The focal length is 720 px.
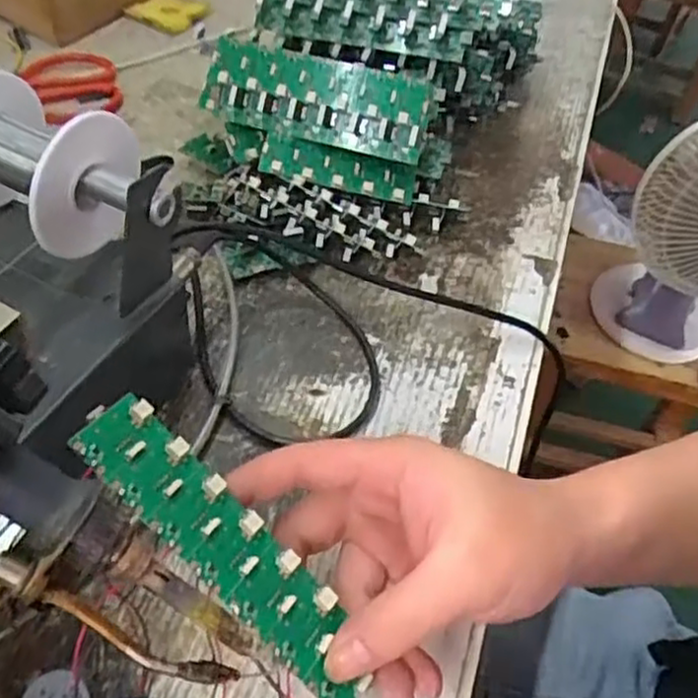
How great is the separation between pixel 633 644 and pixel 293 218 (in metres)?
0.321

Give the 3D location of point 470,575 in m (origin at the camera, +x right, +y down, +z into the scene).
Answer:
(0.042, 0.079, 0.253)

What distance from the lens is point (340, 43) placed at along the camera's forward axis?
1.468ft

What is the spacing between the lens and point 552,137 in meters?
0.551

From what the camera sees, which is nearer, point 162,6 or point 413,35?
point 413,35

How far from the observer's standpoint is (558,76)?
0.602 metres

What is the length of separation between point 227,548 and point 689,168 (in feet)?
1.966

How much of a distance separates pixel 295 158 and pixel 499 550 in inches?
11.11

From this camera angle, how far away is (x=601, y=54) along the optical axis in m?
0.629

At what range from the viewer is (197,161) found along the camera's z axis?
1.584ft

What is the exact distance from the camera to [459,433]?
380mm

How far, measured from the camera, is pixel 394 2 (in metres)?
0.445

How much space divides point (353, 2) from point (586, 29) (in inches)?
12.15

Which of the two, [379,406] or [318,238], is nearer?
[379,406]

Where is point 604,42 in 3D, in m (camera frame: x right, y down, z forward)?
(0.229, -0.275, 0.641)

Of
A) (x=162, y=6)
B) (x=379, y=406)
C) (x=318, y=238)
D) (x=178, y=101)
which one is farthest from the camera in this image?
(x=162, y=6)

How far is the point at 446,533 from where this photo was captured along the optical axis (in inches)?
10.37

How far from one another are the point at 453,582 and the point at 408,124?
0.283m

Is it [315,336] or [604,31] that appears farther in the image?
[604,31]

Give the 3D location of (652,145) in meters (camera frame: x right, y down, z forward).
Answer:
(0.731, -0.492, 1.732)

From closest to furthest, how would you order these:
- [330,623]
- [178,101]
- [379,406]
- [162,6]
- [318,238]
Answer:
[330,623], [379,406], [318,238], [178,101], [162,6]

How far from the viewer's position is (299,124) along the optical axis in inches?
17.65

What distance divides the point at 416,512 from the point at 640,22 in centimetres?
188.2
